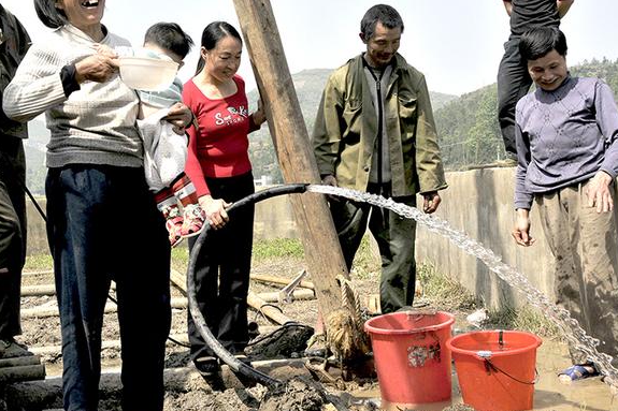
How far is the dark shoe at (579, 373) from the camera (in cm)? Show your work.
Edges: (558, 376), (597, 368)
Real span parallel to the image plane ~ 20.3 cm
Apparent span = sqrt((597 - 558)**2 + (376 - 368)**2) = 40 px
Focal length ~ 850 px
Depth = focal length * real span / apparent span = 850 * 20.3 / 40 = 431.4 cm
